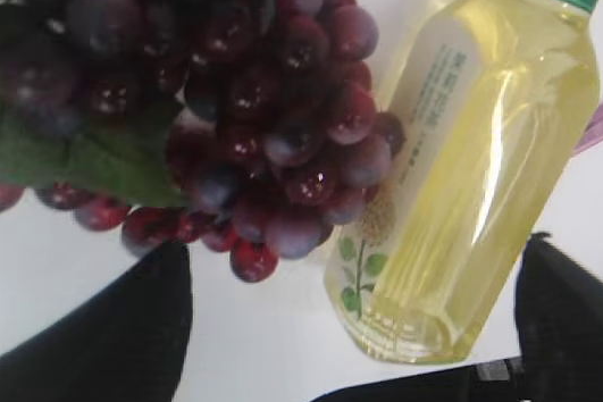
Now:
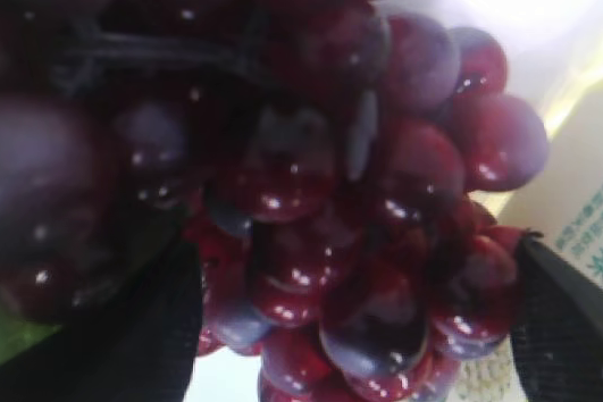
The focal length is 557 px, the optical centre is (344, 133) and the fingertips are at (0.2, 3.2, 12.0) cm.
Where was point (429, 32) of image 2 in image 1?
out of view
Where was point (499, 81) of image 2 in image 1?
[347, 1]
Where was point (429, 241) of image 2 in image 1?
[320, 91]
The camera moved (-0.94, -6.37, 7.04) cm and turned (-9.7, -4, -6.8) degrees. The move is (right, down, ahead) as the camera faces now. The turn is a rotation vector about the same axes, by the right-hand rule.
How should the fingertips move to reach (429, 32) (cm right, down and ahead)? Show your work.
Same point in image 1: out of view, so can't triangulate
Depth ≈ 10.2 cm
Right of the camera = (x - centre x) · depth / focal length = (429 - 344) · 10.2 / 557 = 1.6 cm
Down from the camera = (y - centre y) · depth / focal length = (32 - 133) · 10.2 / 557 = -1.8 cm
Offset = (right, down, depth) - fingertips = (1.6, -1.8, 10.2) - (0.2, 3.2, 12.0) = (1.4, -5.0, -1.8) cm
Between the fingers? no
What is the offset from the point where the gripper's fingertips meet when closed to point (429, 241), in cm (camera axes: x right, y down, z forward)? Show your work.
Same point in image 1: (320, 91)
Lens distortion: small
With the camera's turn undone = (320, 91) rotated by (9.7, 4, 6.8) degrees = (370, -6)
Shift in y = -6 - 241 = -247 px
Pixels from centre = -6 - 133 = -139 px
Depth = (focal length · move down - pixels from centre · move ahead) / shift = (557 · (-6.37) - (-139) · 7.04) / (-247) = (-3548.09 - (-978.56)) / (-247) = -2569.53 / (-247) = 10.4 cm
Right of the camera = (x - centre x) · depth / focal length = (429 - 344) · 10.4 / 557 = 1.6 cm
Down from the camera = (y - centre y) · depth / focal length = (241 - 133) · 10.4 / 557 = 2.0 cm
Offset = (right, down, depth) - fingertips = (1.6, 2.0, 10.4) - (0.2, 3.2, 12.0) = (1.4, -1.2, -1.6) cm
Between the fingers? maybe
